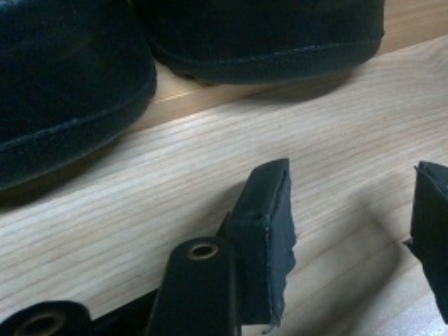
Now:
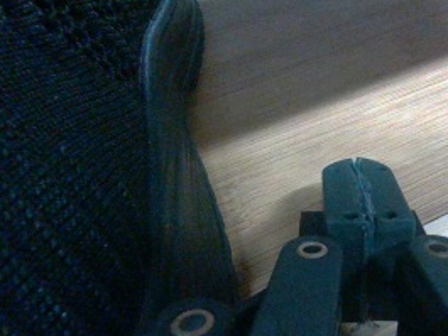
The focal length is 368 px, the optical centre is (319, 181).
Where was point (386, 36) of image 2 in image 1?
out of view
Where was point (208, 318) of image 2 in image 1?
on the gripper
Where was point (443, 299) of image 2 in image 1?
on the gripper
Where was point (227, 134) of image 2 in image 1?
out of view
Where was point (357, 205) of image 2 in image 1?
on the gripper
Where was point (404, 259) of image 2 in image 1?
on the gripper
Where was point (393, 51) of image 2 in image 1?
out of view
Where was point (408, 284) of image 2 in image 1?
on the gripper
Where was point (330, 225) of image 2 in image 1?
on the gripper
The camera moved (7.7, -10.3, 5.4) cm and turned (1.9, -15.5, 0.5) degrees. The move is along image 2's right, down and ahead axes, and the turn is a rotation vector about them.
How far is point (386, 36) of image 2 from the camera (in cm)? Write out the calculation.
In image 1: out of view, so can't triangulate
Depth by eye ≈ 16.0 cm
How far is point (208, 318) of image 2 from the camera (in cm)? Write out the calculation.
In image 1: it moves with the camera, so can't triangulate
Depth by eye ≈ 5.4 cm
